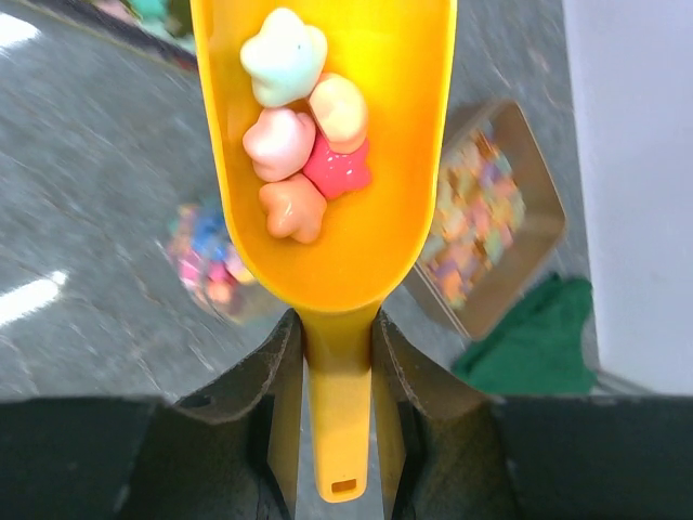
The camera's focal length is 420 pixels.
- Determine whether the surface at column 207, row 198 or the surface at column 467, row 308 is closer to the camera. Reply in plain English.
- I'd say the surface at column 207, row 198.
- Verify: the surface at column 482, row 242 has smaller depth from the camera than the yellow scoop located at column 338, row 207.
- no
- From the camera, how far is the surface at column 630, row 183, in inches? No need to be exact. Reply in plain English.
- 21 inches from the camera.
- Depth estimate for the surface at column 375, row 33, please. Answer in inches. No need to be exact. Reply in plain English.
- I'd say 4 inches.
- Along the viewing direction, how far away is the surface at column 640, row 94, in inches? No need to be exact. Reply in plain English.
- Somewhere near 19 inches.
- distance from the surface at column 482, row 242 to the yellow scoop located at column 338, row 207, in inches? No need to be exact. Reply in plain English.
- Best guess: 15 inches.
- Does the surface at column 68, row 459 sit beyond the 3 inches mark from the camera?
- no
